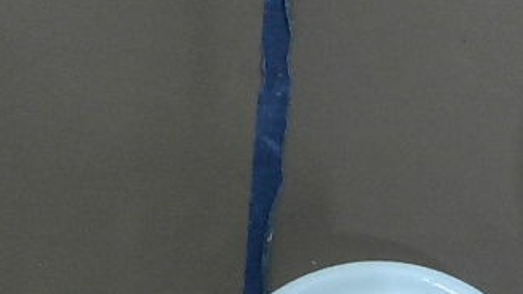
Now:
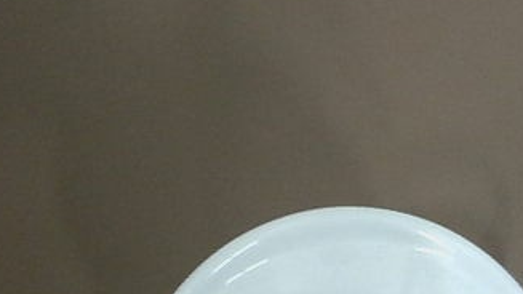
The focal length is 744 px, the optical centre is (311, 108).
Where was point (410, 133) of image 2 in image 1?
out of view
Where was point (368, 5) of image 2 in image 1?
out of view
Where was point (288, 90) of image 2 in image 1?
out of view
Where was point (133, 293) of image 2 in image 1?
out of view
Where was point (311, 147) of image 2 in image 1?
out of view
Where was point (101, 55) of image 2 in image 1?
out of view
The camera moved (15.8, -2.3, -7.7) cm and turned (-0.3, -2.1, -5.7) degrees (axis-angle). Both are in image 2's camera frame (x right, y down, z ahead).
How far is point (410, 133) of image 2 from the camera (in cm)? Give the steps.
In image 1: out of view, so can't triangulate
Estimated depth ≈ 30.0 cm
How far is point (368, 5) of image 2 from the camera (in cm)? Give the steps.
In image 1: out of view, so can't triangulate
Estimated depth ≈ 30.3 cm
